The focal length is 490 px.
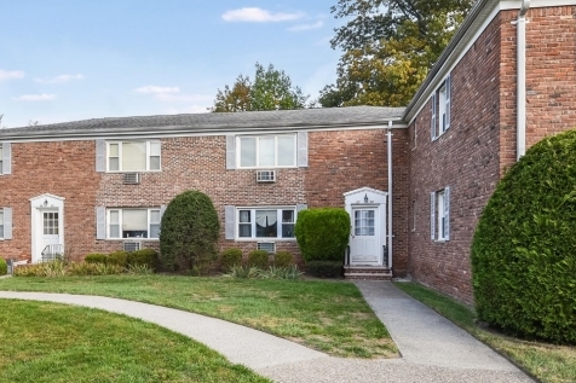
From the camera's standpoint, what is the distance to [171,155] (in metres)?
17.5

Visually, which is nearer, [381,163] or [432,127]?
[432,127]

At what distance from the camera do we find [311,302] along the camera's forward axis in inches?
392

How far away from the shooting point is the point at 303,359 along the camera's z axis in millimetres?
5743

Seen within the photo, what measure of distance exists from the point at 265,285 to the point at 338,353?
6.75 m

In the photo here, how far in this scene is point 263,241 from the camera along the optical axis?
1709cm

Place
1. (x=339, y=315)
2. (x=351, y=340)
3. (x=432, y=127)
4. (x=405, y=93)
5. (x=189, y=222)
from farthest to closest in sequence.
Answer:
(x=405, y=93), (x=189, y=222), (x=432, y=127), (x=339, y=315), (x=351, y=340)

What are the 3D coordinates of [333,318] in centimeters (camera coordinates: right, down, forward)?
(74, 215, 838)

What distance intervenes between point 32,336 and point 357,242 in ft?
38.0

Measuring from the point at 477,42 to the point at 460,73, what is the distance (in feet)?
3.61

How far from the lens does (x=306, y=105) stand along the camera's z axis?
1368 inches

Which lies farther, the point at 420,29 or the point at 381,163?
the point at 420,29

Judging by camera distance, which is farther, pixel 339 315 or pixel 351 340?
pixel 339 315

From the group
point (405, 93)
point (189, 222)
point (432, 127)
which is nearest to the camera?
point (432, 127)

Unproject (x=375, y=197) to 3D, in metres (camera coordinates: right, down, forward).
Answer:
(2.85, 0.22, 16.64)

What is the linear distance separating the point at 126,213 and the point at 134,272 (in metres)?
2.69

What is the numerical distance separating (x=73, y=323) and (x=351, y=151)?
11405mm

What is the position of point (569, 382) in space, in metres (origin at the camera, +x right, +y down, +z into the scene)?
(2.70, 1.86, 5.01)

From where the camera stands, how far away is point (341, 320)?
8173 mm

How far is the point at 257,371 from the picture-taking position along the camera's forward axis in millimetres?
5188

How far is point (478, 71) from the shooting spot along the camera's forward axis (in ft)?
31.6

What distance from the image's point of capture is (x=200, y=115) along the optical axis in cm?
2018

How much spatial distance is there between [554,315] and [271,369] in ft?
12.3
